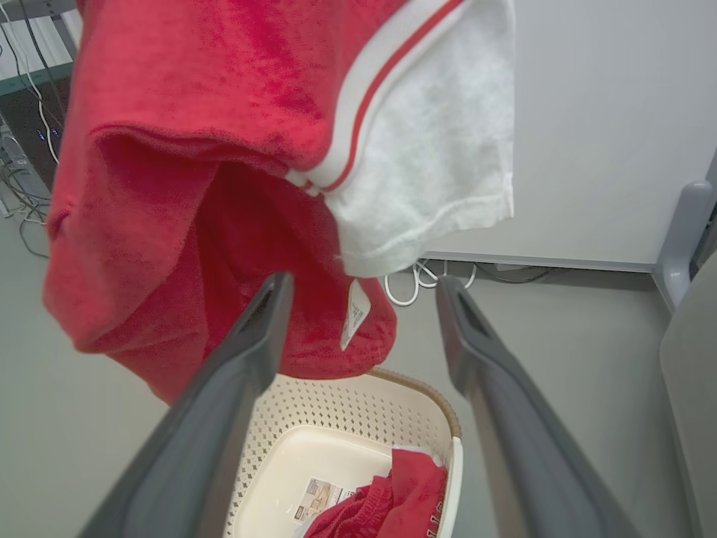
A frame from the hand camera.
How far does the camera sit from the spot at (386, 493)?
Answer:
About 40.0 cm.
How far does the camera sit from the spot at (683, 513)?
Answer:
About 40.3 cm.
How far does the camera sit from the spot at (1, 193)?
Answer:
About 161.8 cm.
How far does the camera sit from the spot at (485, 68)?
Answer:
About 14.6 cm.
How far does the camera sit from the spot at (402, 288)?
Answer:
About 80.8 cm.
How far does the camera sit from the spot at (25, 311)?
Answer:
About 97.3 cm.
